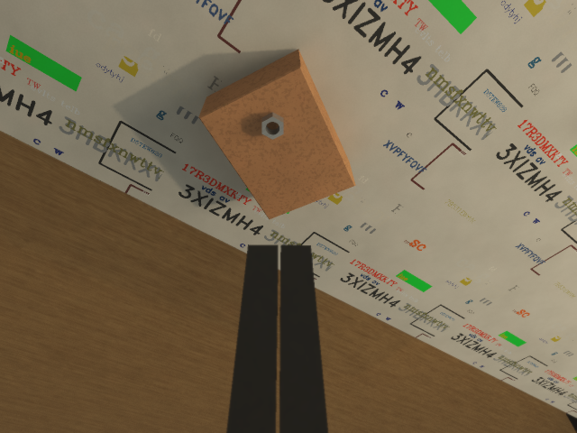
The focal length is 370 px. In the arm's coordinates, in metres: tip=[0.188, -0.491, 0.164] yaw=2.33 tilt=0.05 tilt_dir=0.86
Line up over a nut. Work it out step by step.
Nut: at (270, 132)
Going straight down, the gripper lands at: (279, 125)
Error right in the image ≈ -0.006 m
Error up in the image ≈ -0.006 m
Image right, in the arm's axes = (cos(yaw), sin(yaw)) = (cos(2.33), sin(2.33)) = (-0.688, 0.725)
Image up, in the arm's axes = (-sin(yaw), cos(yaw)) = (-0.725, -0.688)
Move = error right * image right + error up * image up = -0.006 * (-0.688, 0.725) + (-0.006) * (-0.725, -0.688) = (0.008, 0.000) m
Target = tip + move = (0.188, -0.491) + (0.008, 0.000) = (0.196, -0.491) m
Length of the move = sqrt(0.008^2 + 0.000^2) = 0.008 m
Lined up before the move (within 0.02 m)? 0.008 < 0.02, so yes
